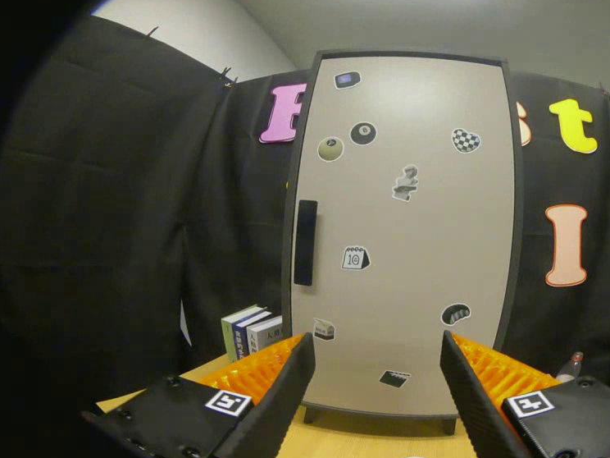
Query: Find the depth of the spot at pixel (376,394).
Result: 40.9 cm
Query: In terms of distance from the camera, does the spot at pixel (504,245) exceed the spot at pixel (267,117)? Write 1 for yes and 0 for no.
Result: 0
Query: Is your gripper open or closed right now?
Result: It's open.
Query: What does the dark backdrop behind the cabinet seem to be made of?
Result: It looks like black fabric, hung up like a curtain.
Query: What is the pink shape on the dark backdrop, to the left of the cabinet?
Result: A letter F.
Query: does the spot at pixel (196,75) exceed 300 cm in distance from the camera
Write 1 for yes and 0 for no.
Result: 0
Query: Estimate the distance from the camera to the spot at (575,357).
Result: 34.7 cm
